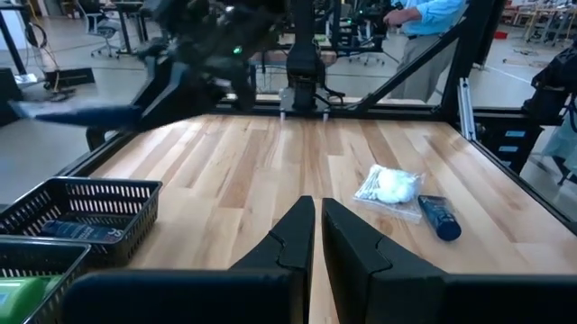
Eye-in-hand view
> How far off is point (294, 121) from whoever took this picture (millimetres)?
722
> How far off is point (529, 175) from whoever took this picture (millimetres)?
2160
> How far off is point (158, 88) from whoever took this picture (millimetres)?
319
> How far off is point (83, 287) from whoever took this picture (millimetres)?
35
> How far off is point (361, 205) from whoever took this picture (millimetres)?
435
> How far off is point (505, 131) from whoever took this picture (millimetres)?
729
